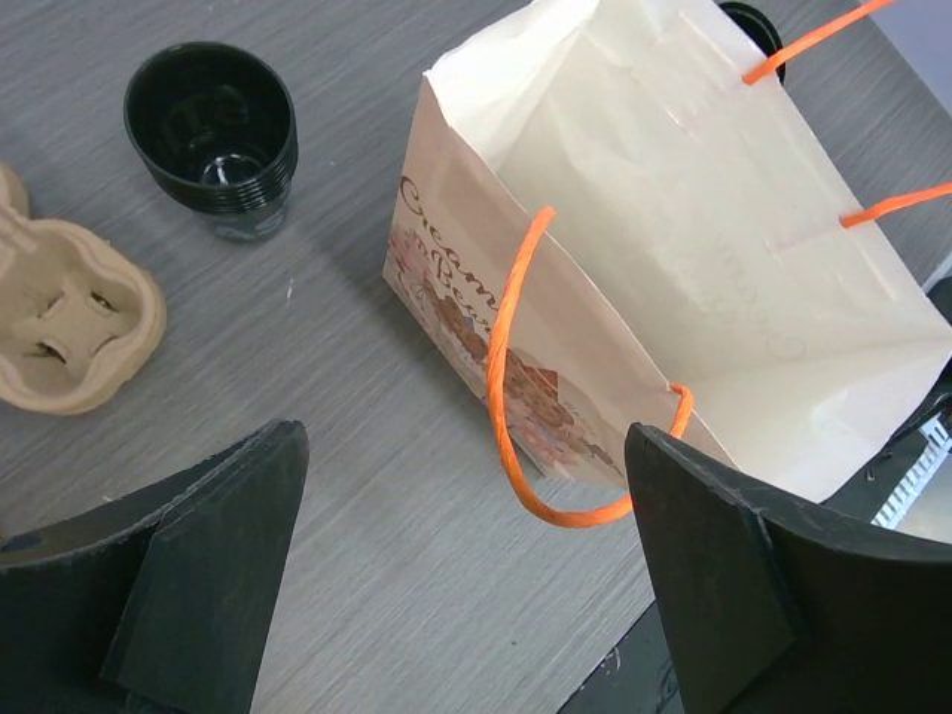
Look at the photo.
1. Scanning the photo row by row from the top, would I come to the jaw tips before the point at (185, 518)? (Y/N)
Y
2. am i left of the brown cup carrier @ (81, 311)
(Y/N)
N
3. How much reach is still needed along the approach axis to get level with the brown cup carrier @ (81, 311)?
about 19.4 centimetres
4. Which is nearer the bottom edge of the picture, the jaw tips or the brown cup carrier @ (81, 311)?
the jaw tips
